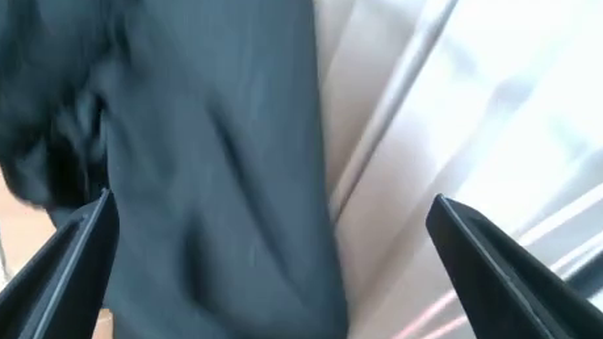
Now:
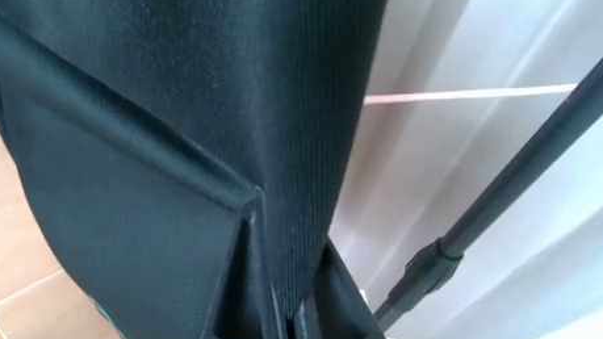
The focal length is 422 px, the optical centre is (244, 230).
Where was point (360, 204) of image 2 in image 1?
[368, 312]
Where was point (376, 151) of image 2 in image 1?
[388, 269]
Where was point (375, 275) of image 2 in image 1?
out of view
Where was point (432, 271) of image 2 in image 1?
out of view
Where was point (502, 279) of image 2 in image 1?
out of view
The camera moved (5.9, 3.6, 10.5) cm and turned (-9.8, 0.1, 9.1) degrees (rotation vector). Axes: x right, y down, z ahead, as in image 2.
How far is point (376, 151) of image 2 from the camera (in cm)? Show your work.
In image 1: (388, 269)
Lens distortion: small
Corrected for the turn = (388, 269) rotated by (9.8, -0.1, -9.1) degrees = (386, 174)
Disparity in y = 174 − 151 = 23 px
Pixels from centre = 174 − 230 = -56 px
Depth = (focal length × move down − pixels from centre × move ahead) / disparity = (422 × 3.6 − (-56) × 10.5) / 23 = (1519.2 − (-588)) / 23 = 2107.2 / 23 = 91.6 cm
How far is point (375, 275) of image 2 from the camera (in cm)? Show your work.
In image 1: out of view, so can't triangulate
Estimated depth ≈ 113.3 cm
